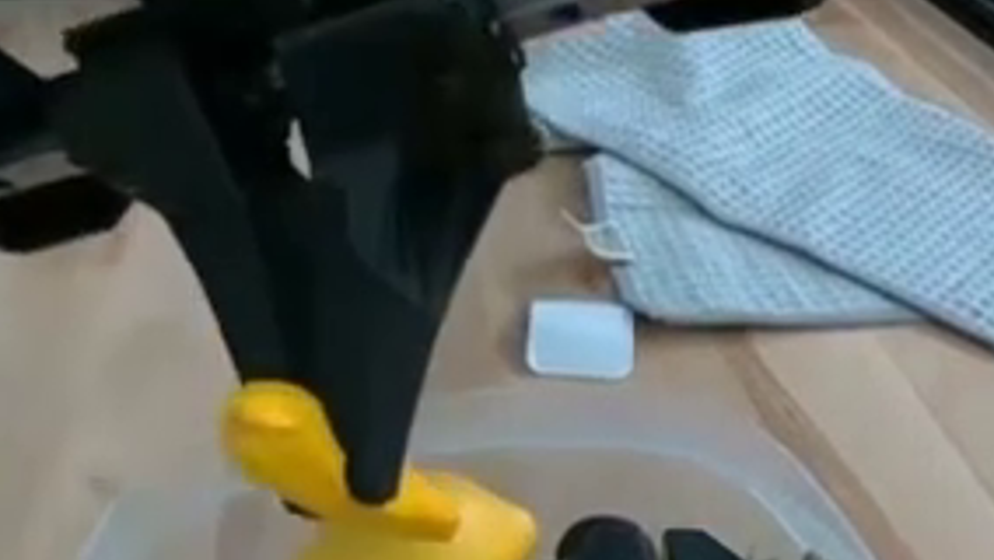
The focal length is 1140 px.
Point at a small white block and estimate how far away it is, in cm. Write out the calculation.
Position in the image: (579, 337)
Edge pixels: (526, 339), (631, 339)
Size in the image = 631 - 526 = 105 px
True size: about 3.6 cm
Distance from the camera = focal length * true size / size in the image = 1140 * 3.6 / 105 = 39.1 cm
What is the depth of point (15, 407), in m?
0.357
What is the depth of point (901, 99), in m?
0.557
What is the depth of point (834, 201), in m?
0.476
